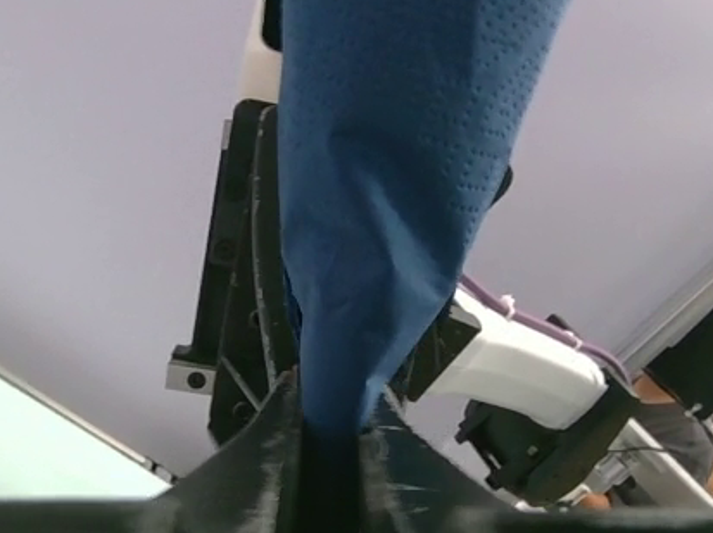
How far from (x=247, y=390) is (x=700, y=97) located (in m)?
0.787

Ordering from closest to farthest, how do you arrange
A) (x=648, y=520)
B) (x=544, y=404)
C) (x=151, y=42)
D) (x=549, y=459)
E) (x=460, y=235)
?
(x=648, y=520), (x=460, y=235), (x=544, y=404), (x=549, y=459), (x=151, y=42)

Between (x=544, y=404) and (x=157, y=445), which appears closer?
(x=544, y=404)

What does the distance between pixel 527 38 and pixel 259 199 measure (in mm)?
108

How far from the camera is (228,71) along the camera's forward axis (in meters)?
0.728

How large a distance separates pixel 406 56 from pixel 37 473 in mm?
702

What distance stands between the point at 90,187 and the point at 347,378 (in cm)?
71.3

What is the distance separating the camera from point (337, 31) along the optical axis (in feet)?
0.293

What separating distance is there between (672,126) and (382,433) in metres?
0.827

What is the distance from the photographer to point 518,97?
94 millimetres

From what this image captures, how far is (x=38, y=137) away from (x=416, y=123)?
28.80 inches

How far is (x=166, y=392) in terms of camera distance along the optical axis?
844mm

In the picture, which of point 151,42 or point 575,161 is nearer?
point 151,42

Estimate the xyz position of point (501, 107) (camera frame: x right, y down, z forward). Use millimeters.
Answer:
(20, -21, 93)

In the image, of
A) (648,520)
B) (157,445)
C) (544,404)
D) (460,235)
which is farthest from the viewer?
(157,445)

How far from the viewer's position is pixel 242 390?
202mm

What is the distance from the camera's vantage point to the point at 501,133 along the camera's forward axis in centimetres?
9.5

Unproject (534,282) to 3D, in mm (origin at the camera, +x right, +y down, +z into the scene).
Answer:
(225, 21, 863)

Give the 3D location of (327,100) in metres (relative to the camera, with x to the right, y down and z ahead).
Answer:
(-0.004, -0.022, 0.093)

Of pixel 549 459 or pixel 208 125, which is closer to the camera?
pixel 549 459

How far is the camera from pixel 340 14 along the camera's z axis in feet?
0.290

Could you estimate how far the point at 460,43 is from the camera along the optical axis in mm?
87

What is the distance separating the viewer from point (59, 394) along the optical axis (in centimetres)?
82.2
